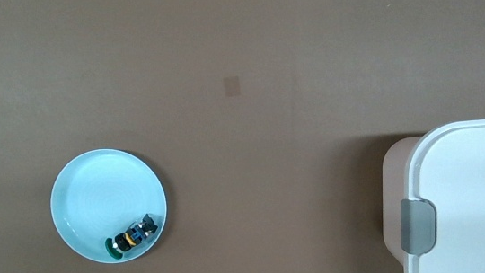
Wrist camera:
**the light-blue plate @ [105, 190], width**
I'd estimate 18.7 cm.

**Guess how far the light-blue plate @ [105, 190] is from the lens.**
56.4 cm from the camera.

